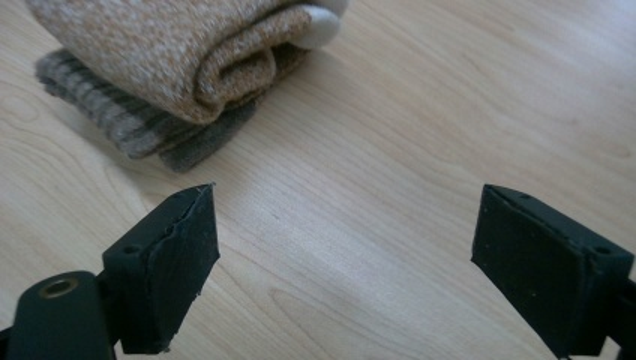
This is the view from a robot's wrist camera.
### How much distance separates the camera from the brown knit cloth at <173, 45> (centimetres)? Digits only.
12.3

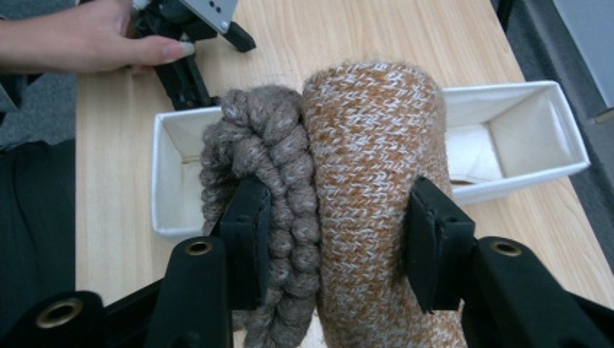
### How much distance separates the camera from the knit roll at <372, 180> (centimetres)? Digits only.
8.5

